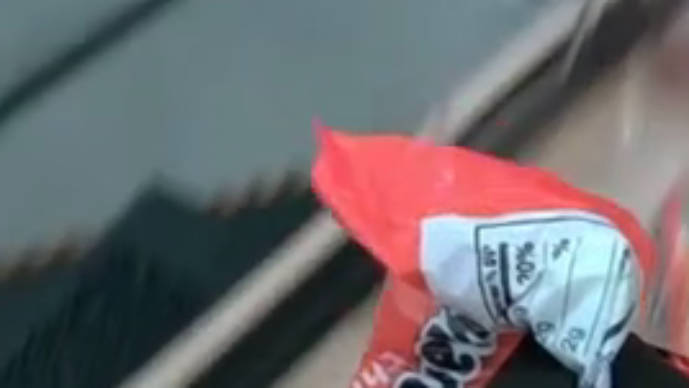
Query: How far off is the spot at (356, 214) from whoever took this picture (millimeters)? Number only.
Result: 113
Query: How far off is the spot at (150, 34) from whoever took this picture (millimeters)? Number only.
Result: 1785
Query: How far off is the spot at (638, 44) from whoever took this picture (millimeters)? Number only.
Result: 397
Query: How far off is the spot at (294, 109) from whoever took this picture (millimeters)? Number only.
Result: 1581
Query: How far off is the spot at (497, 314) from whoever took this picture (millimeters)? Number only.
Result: 97
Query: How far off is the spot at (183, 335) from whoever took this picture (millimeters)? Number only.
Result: 358
